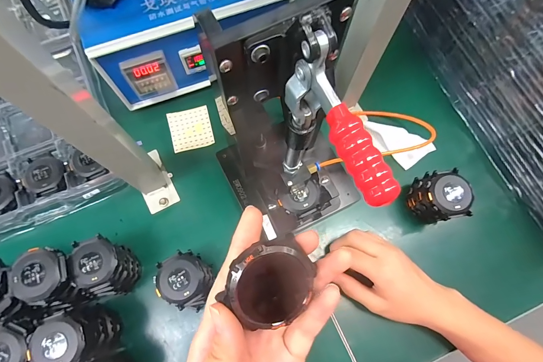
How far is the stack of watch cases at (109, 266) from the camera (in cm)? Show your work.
Endpoints: (69, 266), (141, 266)
True size ≈ 7.9 cm
Size in the image = 141 - 69 = 72 px
Focal length ≈ 290 px
Depth = focal length × true size / size in the image = 290 × 7.9 / 72 = 31.8 cm
